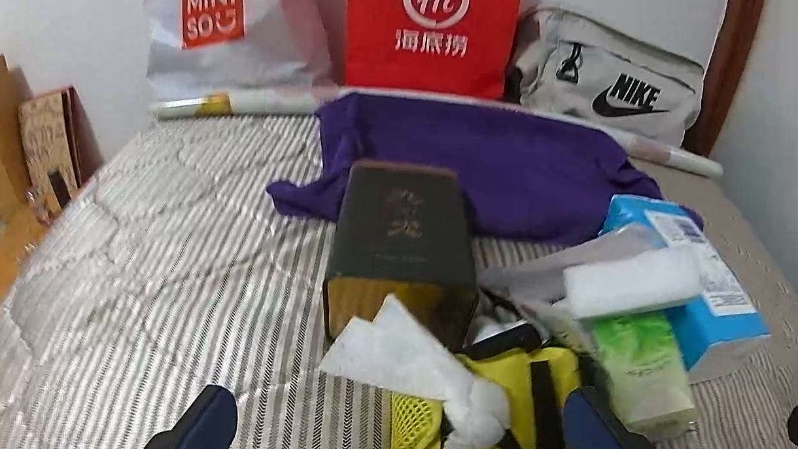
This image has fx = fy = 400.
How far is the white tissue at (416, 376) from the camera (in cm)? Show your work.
Physical span ~ 8.8 cm
Edges: (346, 325), (500, 438)
Apparent span = sqrt((500 - 346)**2 + (438 - 325)**2) = 191 px
Depth = focal length * physical span / apparent span = 400 * 8.8 / 191 = 18.4 cm
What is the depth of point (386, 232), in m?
0.217
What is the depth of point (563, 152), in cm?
46.0
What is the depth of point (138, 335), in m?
0.220
